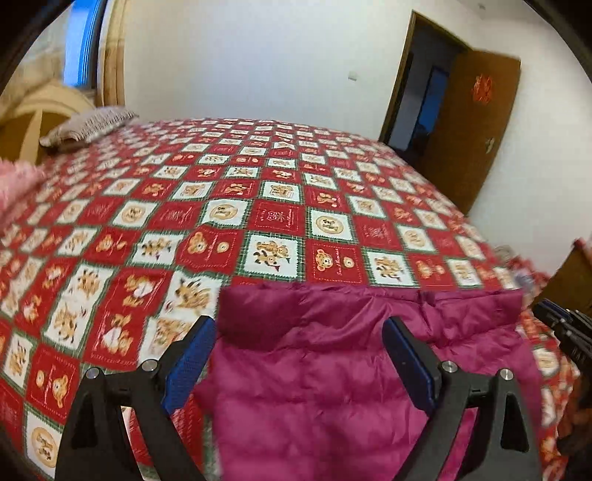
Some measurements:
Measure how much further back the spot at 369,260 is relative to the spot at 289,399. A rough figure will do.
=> 189mm
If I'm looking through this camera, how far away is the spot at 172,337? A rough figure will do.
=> 206mm
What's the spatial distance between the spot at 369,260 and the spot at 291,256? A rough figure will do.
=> 128mm
